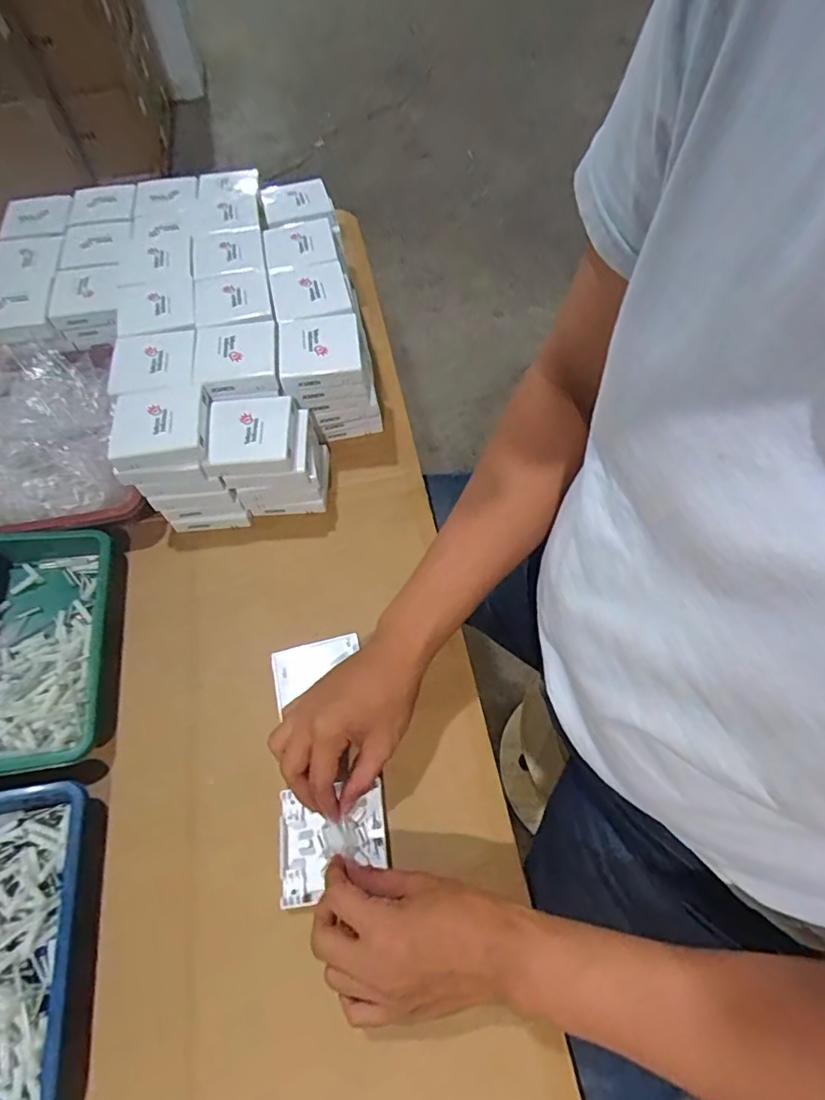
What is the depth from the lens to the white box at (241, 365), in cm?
57.9
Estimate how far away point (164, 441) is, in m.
0.524
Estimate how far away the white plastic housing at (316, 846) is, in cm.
44.8
